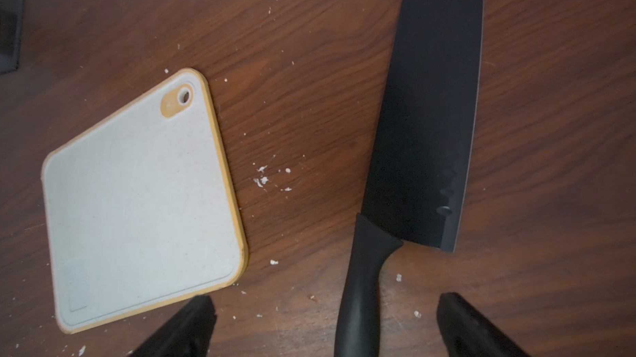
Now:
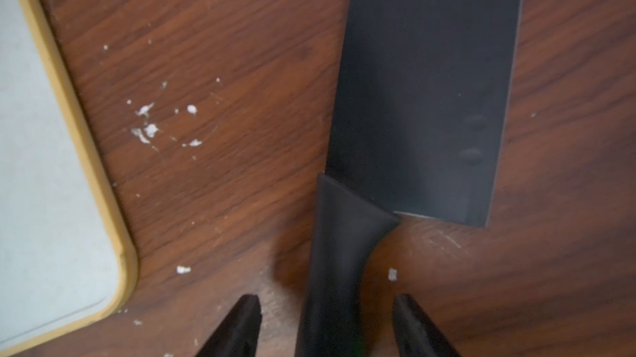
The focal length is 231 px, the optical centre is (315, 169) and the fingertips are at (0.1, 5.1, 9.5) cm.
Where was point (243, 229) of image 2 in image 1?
[311, 241]
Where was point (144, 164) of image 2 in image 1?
[258, 198]
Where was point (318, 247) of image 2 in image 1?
[354, 256]
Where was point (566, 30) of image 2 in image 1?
[502, 143]
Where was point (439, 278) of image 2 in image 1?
[427, 283]
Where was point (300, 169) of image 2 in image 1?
[346, 209]
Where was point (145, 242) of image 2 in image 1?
[253, 243]
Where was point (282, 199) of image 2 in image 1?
[334, 225]
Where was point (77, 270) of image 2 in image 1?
[215, 255]
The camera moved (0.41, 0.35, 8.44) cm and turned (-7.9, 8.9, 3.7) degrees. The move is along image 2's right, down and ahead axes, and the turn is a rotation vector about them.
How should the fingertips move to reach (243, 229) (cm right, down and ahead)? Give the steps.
Same point in image 1: (311, 241)
Lens distortion: small
With the camera's turn undone = (311, 241) rotated by (7.9, -8.9, -3.7) degrees = (279, 209)
Disparity in x = 279 - 243 = 36 px
Pixels from centre = 279 - 315 = -36 px
Depth = (focal length · move right - pixels from centre · move ahead) / disparity = (231 · 0.41 - (-36) · 8.44) / 36 = (94.71 - (-303.84)) / 36 = 398.55 / 36 = 11.1 cm
Right of the camera ≈ -3.5 cm
Down from the camera ≈ 2.7 cm
Offset = (right, down, depth) - fingertips = (-3.5, 2.7, 11.1) - (0.1, 5.1, 9.5) = (-3.6, -2.4, 1.6) cm
Would the fingertips close on that exact spot? no
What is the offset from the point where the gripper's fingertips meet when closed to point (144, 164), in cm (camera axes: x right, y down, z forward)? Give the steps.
Same point in image 1: (258, 198)
Lens distortion: small
With the camera's turn undone = (258, 198) rotated by (7.9, -8.9, -3.7) degrees = (220, 172)
Disparity in x = 220 - 144 = 76 px
Pixels from centre = 220 - 315 = -95 px
Depth = (focal length · move right - pixels from centre · move ahead) / disparity = (231 · 0.41 - (-95) · 8.44) / 76 = (94.71 - (-801.8)) / 76 = 896.51 / 76 = 11.8 cm
Right of the camera = (x - centre x) · depth / focal length = (144 - 315) · 11.8 / 231 = -8.7 cm
Down from the camera = (y - centre y) · depth / focal length = (164 - 169) · 11.8 / 231 = -0.3 cm
Offset = (right, down, depth) - fingertips = (-8.7, -0.3, 11.8) - (0.1, 5.1, 9.5) = (-8.8, -5.4, 2.3) cm
Would the fingertips close on that exact spot? no
